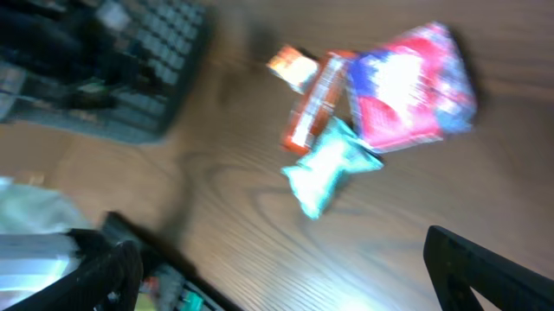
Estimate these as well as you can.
**is pixel <107, 292> closer than 0.04 m to the camera
A: Yes
B: No**
B

**is pixel <193, 203> closer than 0.2 m to the camera
A: Yes
B: No**
B

**is pixel <502, 39> closer than 0.16 m to the camera
A: Yes
B: No**
B

**is pixel <109, 116> closer than 0.26 m to the camera
A: Yes
B: No**
B

**is pixel <112, 180> closer than 0.4 m to the camera
A: No
B: Yes**
A

